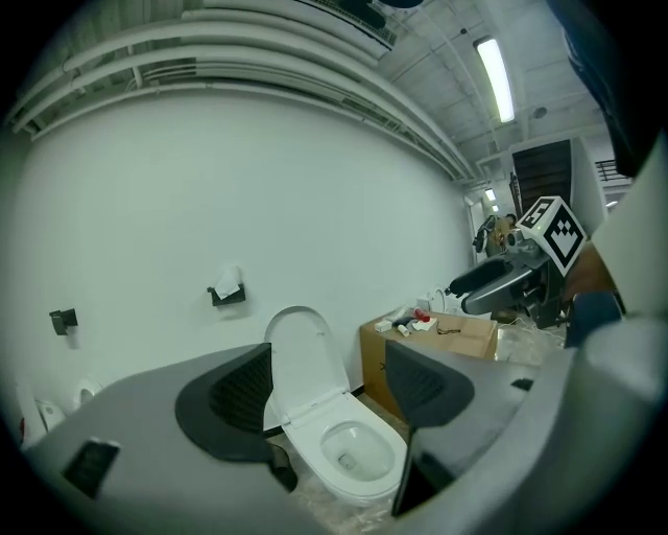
the camera and the paper holder at (232, 299) more than 100 centimetres apart?

no

Is the camera more than 200 centimetres away from the point at (354, 371)?

no

